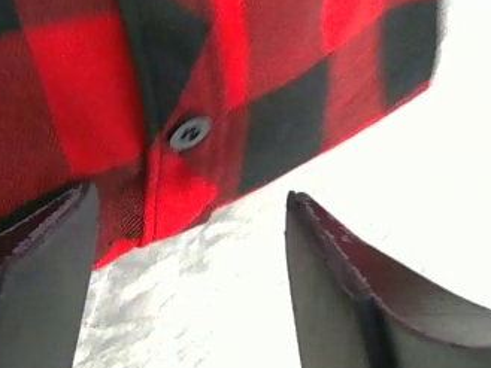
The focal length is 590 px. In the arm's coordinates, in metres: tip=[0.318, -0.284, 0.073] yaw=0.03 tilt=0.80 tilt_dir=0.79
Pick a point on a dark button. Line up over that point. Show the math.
Dark button: pixel (190, 131)
Going straight down, the gripper lands at: (127, 159)
Offset right in the image ≈ 0.021 m
Offset up in the image ≈ 0.005 m
Image right, in the arm's axes = (cos(yaw), sin(yaw)) = (cos(0.03), sin(0.03)) = (1.000, 0.030)
Image up, in the arm's axes = (-sin(yaw), cos(yaw)) = (-0.030, 1.000)
Move = offset right × image right + offset up × image up = 0.021 × (1.000, 0.030) + 0.005 × (-0.030, 1.000) = (0.021, 0.006) m
Target = tip + move = (0.318, -0.284) + (0.021, 0.006) = (0.339, -0.278) m
Distance to move = √(0.021² + 0.006²) = 0.022 m
Lined up already (within 0.02 m)? 0.022 ≥ 0.02, so no
